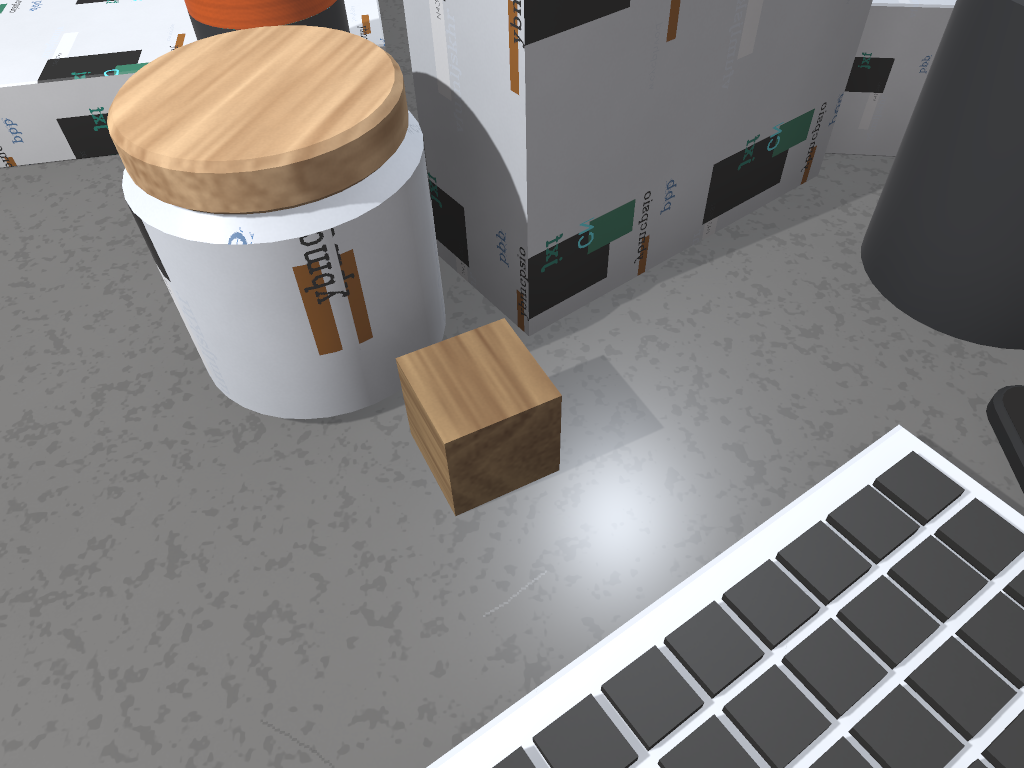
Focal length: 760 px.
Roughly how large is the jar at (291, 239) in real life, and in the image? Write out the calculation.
Real size ≈ 11.6 cm
Endpoints: (241, 30), (333, 415)
Size in pixels = √((333 - 241)² + (415 - 30)²) = 396 px
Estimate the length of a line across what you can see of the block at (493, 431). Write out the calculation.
Real size ≈ 4.8 cm
Endpoints: (452, 337), (518, 487)
Size in pixels = √((518 - 452)² + (487 - 337)²) = 164 px
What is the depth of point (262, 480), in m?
0.231
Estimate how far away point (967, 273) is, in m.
0.246
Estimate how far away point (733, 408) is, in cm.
24.5
